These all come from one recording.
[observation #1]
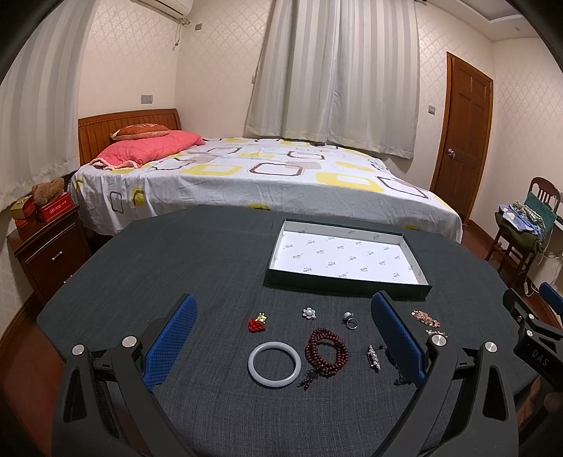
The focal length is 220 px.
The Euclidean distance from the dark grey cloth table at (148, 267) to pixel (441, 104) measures 2.69 metres.
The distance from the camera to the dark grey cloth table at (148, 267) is 0.39 metres.
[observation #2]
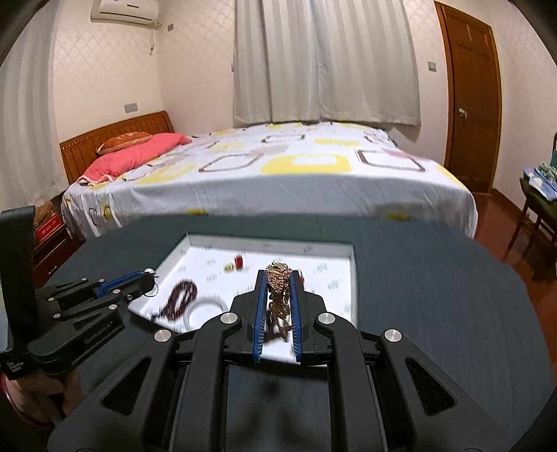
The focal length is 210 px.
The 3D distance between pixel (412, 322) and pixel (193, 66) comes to 2.45 metres.
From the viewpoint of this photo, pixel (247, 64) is 1.49 metres away.
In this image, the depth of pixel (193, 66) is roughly 1.61 metres.
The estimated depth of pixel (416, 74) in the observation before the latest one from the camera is 1.37 metres.
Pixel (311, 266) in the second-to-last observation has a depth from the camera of 0.44 metres.
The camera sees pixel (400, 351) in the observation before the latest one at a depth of 0.07 metres.
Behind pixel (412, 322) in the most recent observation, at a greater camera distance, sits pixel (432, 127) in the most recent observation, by 1.22 metres.
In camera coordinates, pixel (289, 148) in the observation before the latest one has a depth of 1.53 metres.
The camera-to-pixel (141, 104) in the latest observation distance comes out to 1.58 metres.
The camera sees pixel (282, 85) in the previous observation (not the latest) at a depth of 1.67 metres.
